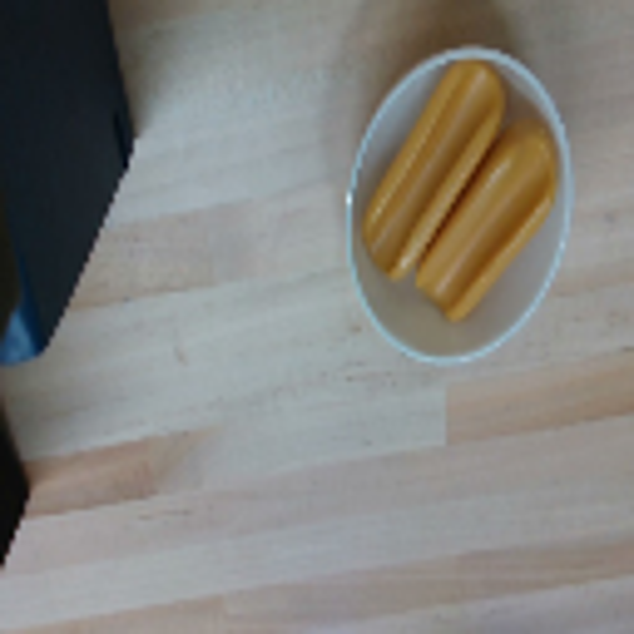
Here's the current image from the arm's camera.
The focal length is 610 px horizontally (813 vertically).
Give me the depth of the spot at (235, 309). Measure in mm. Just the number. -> 343
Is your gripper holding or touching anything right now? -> No, it doesn't appear to be holding or touching anything in view.
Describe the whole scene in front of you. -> A light wooden surface made of joined planks fills most of the view. Towards the upper right sits a white oval container with two glossy, orange-brown, hot-dog-bun-like pieces lying side by side in it. Dark parts of what looks like your gripper, one with a bit of blue, reach in from the left edge.
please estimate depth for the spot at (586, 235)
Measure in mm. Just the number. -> 333
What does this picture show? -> It shows a white oval bowl with two yellowish-brown, elongated objects in it on a light wooden surface, with dark gripper parts at the left edge.
